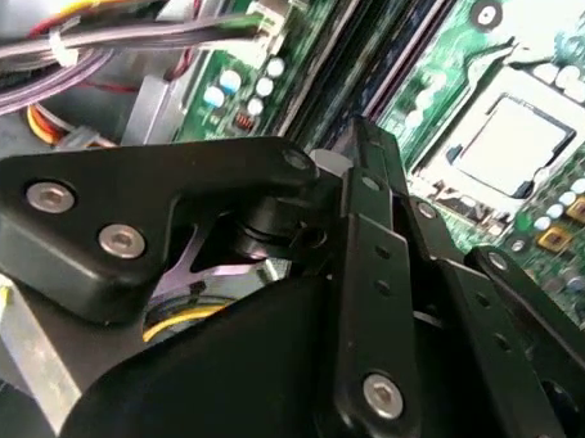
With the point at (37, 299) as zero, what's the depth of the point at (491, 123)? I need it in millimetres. Roughly 113 mm.
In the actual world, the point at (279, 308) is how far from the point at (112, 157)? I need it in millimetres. Somewhere around 40 mm.
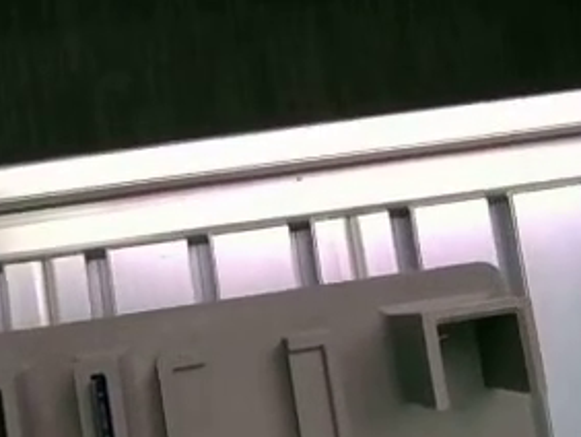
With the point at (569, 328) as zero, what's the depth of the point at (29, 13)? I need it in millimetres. Roughly 814 mm.
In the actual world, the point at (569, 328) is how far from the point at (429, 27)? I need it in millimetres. Somewhere around 963 mm.
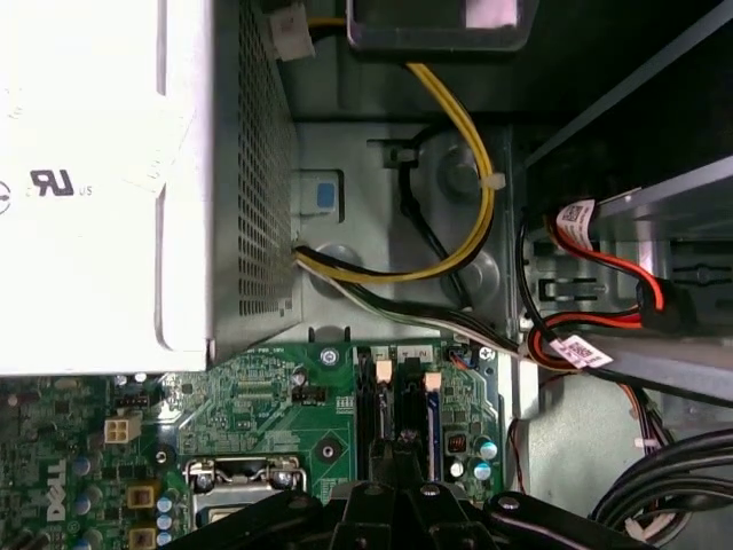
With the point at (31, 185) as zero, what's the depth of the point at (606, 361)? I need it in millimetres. Roughly 67 mm.
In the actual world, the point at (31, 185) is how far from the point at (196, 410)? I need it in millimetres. Somewhere around 159 mm.
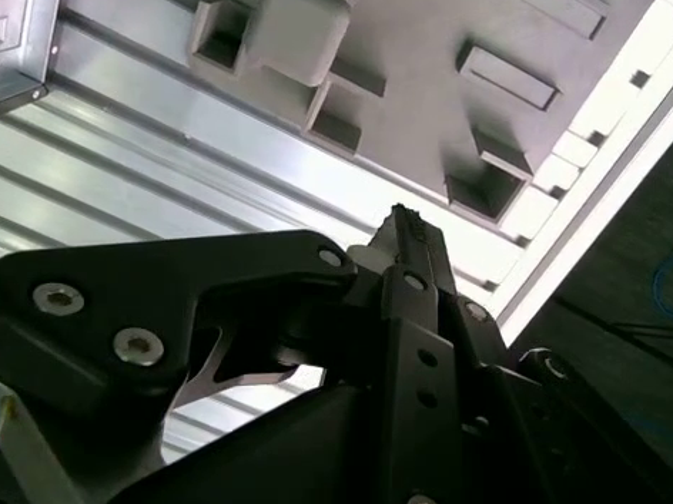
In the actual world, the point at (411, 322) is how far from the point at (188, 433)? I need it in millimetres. Somewhere around 445 mm.
